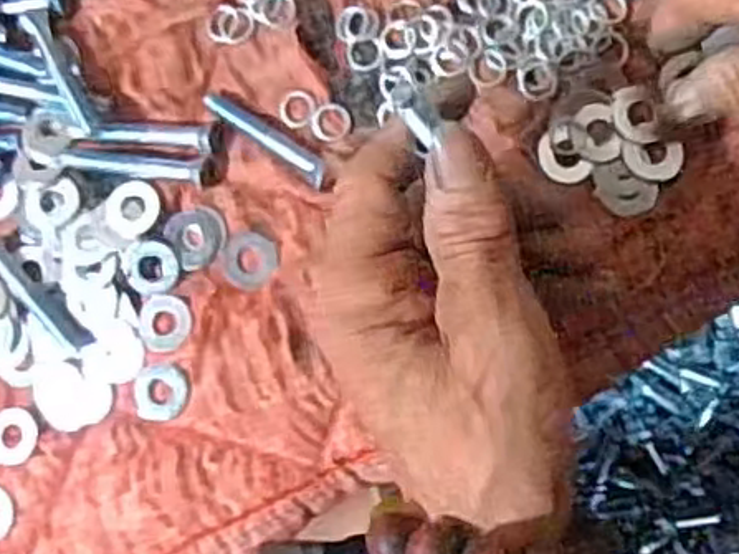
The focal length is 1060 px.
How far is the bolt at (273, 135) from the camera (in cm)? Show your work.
Edge pixels: (208, 94), (328, 180)
True size ≈ 5.6 cm
Size in pixels = sqrt((328 - 208)^2 + (180 - 94)^2) = 148 px
Depth = focal length * true size / size in pixels = 1060 * 5.6 / 148 = 40.1 cm
